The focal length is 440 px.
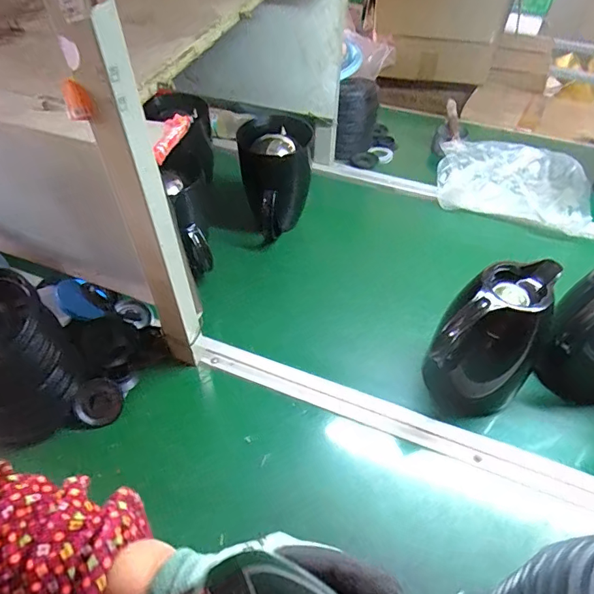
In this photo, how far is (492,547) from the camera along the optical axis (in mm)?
496

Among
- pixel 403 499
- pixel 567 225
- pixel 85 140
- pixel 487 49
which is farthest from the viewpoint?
pixel 487 49

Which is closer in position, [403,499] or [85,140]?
[85,140]

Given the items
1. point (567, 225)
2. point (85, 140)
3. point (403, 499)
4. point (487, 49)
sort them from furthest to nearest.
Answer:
point (487, 49) > point (567, 225) > point (403, 499) > point (85, 140)

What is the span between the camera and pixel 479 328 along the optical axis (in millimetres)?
531

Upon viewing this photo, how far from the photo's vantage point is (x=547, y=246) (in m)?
0.852

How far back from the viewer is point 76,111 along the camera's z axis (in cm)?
38.7

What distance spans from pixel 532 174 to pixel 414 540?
79.0 centimetres

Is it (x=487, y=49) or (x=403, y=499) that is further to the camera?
(x=487, y=49)

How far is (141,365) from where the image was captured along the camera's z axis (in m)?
0.644

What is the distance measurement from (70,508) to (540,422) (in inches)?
22.98

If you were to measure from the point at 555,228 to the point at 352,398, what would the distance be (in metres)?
0.542

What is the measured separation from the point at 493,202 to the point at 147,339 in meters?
0.704

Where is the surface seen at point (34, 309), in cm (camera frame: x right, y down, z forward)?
(-30.9, 1.5, 52.0)

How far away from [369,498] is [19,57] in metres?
0.712

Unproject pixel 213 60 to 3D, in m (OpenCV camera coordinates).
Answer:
(-0.160, -0.452, 0.846)

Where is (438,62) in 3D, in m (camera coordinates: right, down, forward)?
(0.505, -0.835, 1.576)

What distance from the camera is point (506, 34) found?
151.0 centimetres

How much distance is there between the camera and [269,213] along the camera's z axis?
31.29 inches

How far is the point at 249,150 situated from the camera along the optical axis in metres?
0.736

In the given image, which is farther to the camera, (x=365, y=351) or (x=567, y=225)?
(x=567, y=225)

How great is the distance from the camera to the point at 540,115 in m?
1.448

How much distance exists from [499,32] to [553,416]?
1.407m
